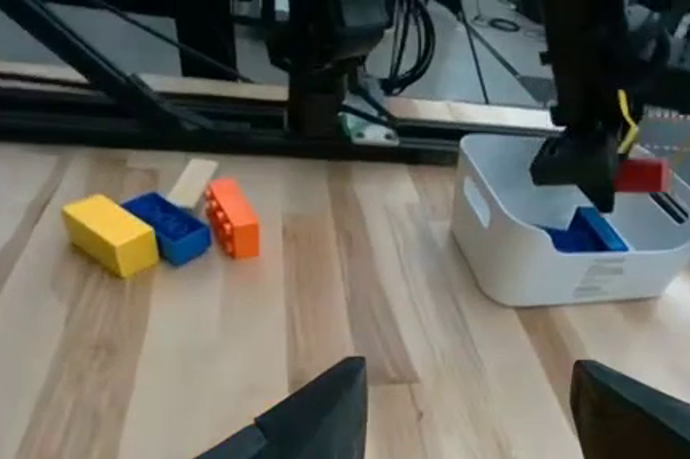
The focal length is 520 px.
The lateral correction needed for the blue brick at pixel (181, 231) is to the left.
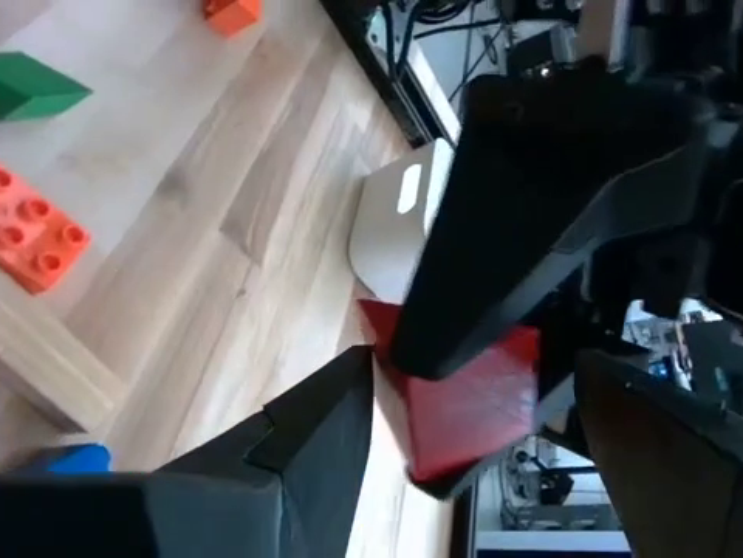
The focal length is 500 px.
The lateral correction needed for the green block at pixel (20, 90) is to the left.
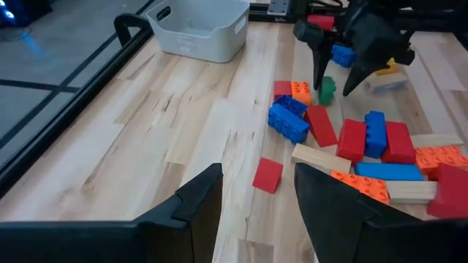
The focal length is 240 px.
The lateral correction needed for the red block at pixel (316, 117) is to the right.
